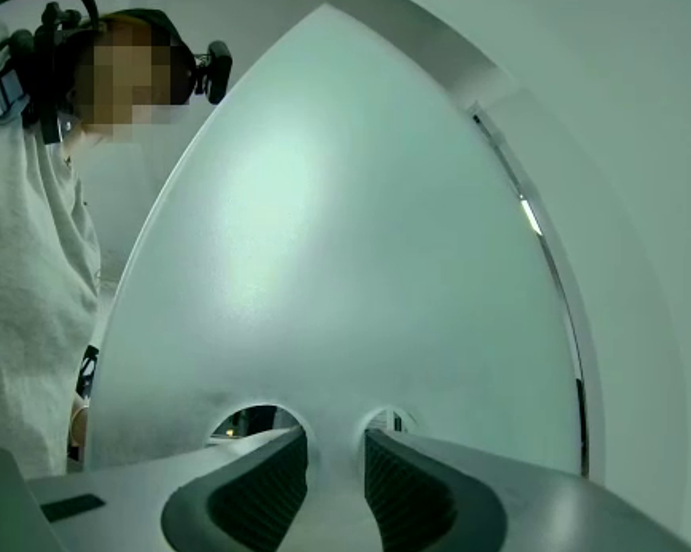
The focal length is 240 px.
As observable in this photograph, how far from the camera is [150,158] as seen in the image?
2.207m

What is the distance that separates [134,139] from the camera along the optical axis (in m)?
1.914

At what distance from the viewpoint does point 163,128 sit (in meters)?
1.958

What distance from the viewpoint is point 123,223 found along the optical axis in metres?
2.870

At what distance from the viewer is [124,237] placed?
10.316 ft

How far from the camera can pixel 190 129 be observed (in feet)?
6.937

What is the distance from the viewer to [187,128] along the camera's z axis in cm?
208.1

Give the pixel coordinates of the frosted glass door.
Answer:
[331, 250]

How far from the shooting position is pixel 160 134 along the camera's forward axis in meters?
2.006
